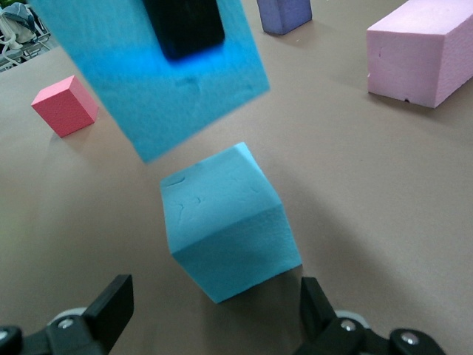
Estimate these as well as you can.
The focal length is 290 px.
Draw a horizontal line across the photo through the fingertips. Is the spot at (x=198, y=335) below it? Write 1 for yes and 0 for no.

1

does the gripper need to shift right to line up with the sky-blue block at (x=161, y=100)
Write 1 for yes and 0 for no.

0

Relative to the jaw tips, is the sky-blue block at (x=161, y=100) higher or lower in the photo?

higher

